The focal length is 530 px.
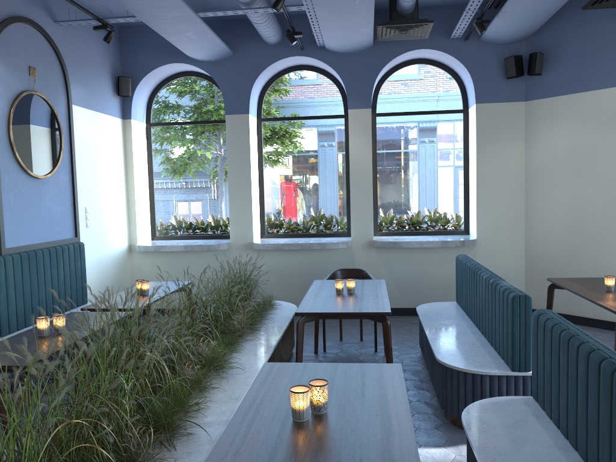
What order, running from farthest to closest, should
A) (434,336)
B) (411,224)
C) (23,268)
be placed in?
1. (411,224)
2. (23,268)
3. (434,336)

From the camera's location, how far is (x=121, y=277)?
23.0 ft

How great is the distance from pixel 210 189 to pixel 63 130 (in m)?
2.30

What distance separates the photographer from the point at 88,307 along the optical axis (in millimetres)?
4320

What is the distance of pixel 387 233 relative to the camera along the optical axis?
290 inches

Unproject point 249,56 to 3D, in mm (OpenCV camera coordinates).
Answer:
(-754, -2270, 6931)

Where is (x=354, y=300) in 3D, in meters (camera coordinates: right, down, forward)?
(0.38, 0.56, 4.29)

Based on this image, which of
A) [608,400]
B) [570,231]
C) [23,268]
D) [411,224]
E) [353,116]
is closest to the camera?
[608,400]

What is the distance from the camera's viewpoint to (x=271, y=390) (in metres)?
2.38

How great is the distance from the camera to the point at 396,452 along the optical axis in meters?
1.78

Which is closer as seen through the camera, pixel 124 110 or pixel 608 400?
pixel 608 400

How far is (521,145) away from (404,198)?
162cm

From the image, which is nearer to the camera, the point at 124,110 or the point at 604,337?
the point at 604,337

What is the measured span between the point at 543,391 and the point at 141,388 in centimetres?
208

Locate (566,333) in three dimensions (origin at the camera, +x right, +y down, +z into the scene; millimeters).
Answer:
(1205, 477, 2483)

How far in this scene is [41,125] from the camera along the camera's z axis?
5.34 m

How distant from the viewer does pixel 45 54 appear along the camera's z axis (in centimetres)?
545

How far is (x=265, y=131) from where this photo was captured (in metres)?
7.48

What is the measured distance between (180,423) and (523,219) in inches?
213

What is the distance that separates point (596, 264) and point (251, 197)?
423cm

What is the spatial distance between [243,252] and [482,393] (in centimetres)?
424

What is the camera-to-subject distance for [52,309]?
5358mm

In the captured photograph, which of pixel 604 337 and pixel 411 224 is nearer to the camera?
pixel 604 337
